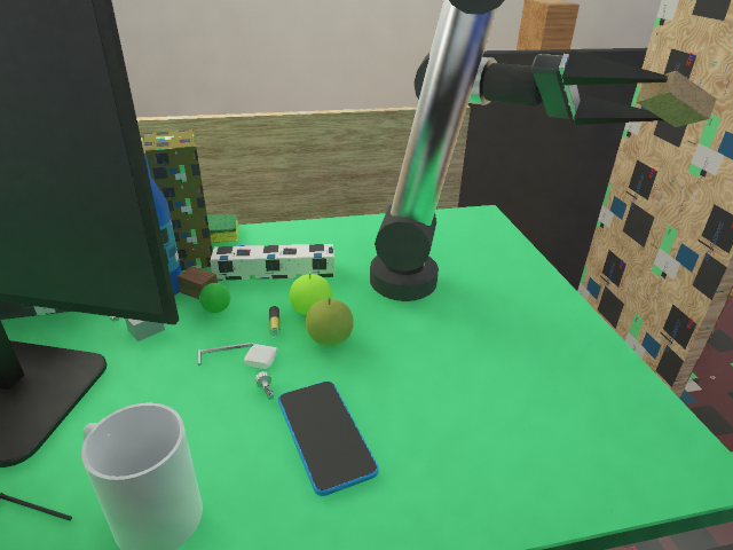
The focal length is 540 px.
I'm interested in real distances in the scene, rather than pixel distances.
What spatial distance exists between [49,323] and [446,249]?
61.9 centimetres

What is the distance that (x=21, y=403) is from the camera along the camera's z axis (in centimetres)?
60.4

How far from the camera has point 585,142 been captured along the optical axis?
192.0cm

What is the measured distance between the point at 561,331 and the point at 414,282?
0.716 feet

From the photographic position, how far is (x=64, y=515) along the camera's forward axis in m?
0.50

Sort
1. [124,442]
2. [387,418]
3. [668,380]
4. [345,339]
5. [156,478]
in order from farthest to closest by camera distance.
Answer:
[668,380] → [345,339] → [387,418] → [124,442] → [156,478]

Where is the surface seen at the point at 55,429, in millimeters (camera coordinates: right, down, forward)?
(-339, 168, 584)

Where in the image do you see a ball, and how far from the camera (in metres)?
(214, 298), 0.742 metres

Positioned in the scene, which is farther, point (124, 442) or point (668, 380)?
point (668, 380)

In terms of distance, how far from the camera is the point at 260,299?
2.619 feet

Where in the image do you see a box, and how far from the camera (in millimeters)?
[181,193], 791 millimeters

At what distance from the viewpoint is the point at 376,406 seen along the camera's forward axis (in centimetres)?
62.6

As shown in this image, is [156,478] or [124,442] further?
[124,442]

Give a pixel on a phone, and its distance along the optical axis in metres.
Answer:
(326, 438), 0.575 metres

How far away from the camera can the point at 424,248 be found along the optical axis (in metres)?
0.75

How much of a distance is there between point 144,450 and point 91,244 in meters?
0.20

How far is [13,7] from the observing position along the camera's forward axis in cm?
36.9

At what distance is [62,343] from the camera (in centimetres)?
70.6

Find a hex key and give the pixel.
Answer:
[21,503]

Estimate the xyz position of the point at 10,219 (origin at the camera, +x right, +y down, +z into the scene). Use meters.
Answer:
(-0.312, -0.049, 0.470)

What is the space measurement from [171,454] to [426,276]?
463 millimetres
